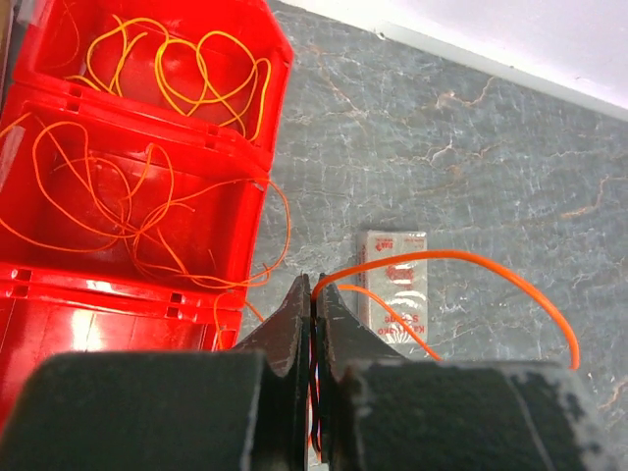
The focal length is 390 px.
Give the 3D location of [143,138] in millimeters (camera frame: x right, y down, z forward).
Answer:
(-124, -69, 269)

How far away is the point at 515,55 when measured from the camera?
501mm

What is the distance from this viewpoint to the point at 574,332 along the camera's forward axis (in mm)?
509

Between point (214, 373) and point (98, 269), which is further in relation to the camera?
point (98, 269)

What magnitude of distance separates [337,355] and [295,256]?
0.301 meters

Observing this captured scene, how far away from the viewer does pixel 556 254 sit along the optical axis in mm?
508

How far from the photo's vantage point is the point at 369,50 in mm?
426

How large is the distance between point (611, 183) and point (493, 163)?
0.231m

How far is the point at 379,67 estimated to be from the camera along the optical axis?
1.407ft

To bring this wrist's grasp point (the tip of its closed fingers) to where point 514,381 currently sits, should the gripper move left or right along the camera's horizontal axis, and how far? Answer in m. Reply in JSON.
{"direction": "right", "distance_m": 0.019}

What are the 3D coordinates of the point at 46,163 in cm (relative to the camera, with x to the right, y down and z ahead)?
(-20.4, -5.4, 28.3)

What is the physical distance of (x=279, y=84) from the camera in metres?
0.345

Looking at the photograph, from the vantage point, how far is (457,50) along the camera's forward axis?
0.479 m

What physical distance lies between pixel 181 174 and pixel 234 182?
0.169ft

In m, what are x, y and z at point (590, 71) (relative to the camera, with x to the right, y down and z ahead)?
(0.374, -0.229, 0.526)

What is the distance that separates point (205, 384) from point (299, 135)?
373 millimetres

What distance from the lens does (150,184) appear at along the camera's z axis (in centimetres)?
32.9

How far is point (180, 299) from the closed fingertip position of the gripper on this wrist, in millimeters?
147

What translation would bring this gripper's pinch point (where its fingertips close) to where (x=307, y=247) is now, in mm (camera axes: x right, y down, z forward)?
(-10, -8, 232)

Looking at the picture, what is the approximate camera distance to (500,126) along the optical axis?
19.29 inches

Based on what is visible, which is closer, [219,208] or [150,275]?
[150,275]

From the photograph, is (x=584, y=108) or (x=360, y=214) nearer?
(x=360, y=214)

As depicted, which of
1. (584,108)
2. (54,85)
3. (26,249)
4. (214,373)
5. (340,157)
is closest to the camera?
(214,373)

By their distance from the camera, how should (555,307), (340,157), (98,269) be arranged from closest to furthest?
1. (98,269)
2. (340,157)
3. (555,307)

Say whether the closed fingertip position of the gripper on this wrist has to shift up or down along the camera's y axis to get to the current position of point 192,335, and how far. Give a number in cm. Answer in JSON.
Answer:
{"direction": "down", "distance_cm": 6.6}

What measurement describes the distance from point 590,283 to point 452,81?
1.105 feet

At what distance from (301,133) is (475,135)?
0.228 metres
